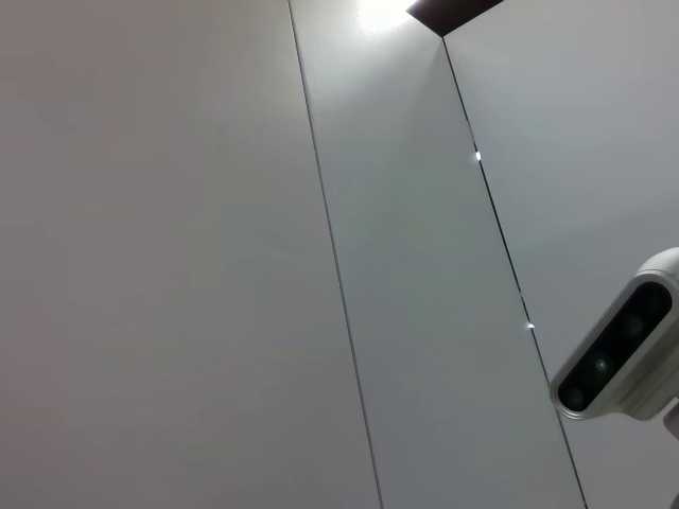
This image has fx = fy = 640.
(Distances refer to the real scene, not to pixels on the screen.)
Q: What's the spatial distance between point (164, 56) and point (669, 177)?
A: 0.643 m
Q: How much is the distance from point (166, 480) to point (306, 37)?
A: 0.578 m
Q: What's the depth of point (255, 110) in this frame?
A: 0.689 m
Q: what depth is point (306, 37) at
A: 0.823 m
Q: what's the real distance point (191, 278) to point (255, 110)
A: 0.234 m
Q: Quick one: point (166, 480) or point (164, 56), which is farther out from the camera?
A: point (164, 56)
